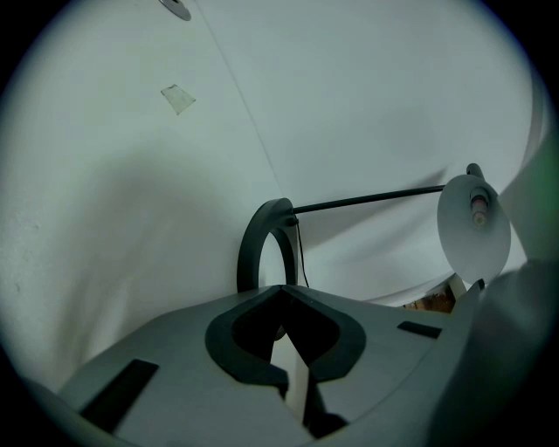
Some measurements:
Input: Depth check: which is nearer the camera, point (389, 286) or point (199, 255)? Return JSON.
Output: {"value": "point (199, 255)"}
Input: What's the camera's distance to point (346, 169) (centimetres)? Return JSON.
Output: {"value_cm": 23.7}
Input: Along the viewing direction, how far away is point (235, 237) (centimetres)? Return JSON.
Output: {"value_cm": 11.2}
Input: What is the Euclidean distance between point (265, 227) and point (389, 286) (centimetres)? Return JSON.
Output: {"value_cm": 45.6}
